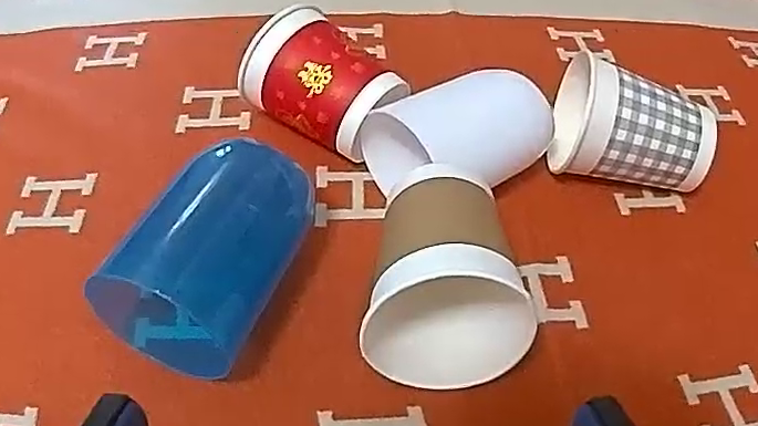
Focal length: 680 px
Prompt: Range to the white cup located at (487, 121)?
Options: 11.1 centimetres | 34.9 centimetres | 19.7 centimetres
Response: 34.9 centimetres

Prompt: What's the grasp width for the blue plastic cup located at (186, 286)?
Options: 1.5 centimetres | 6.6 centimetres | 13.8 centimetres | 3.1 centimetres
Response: 6.6 centimetres

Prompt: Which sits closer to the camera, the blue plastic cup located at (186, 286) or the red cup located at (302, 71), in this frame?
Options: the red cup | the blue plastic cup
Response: the blue plastic cup

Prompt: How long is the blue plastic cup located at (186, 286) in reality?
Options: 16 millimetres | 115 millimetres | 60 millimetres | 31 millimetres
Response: 115 millimetres

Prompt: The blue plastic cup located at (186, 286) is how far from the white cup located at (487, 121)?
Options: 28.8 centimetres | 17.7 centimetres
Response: 17.7 centimetres

